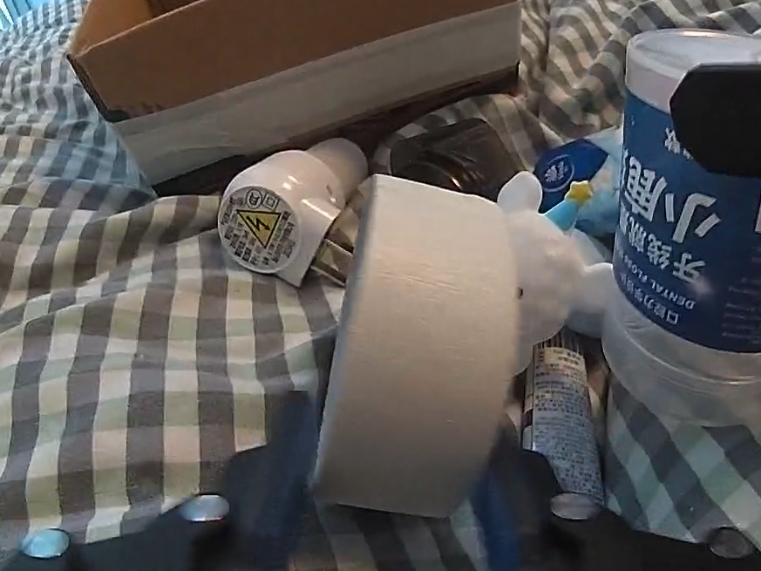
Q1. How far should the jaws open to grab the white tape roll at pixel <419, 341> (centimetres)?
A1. Looks like 3.2 centimetres.

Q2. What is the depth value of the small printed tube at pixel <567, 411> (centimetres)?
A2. Somewhere near 16.8 centimetres.

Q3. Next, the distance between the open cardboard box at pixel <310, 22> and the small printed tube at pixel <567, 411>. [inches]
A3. roughly 7.5 inches

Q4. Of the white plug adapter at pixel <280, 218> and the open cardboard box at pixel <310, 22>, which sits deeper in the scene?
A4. The open cardboard box is further.

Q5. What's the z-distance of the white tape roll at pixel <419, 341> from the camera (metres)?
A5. About 0.092 metres from the camera.

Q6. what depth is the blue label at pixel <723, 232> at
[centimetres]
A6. About 8.8 centimetres from the camera.

